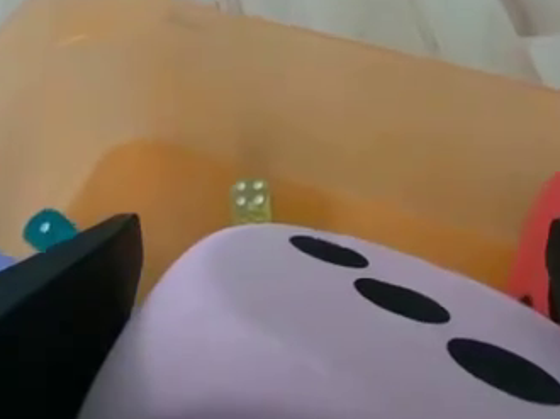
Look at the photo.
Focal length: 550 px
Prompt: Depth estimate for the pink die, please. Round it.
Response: Its depth is about 7 cm.

